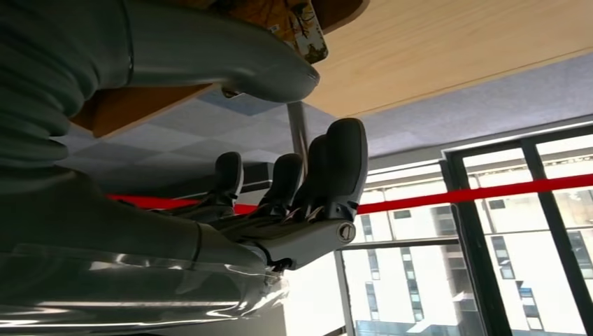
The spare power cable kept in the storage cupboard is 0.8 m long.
**quick q: the point at column 278, row 25 under 22 cm from the cam?**
Yes

**Quick one: depth of the spot @ column 300, row 23? Roughly is fine.**
13 cm

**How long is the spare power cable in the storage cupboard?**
The spare power cable is 0.8 m long.

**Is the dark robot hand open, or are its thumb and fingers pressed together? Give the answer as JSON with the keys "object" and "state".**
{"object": "robot hand", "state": "open"}

**how far away is the point at column 278, row 25 from the point at column 292, row 38
Roughly is fine.**
1 cm

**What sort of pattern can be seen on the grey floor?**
The floor has a pattern of square tiles in lighter and darker greys.

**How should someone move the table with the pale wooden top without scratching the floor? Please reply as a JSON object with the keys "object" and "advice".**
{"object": "table with pale wooden top", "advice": "Lift it from both ends rather than dragging it."}

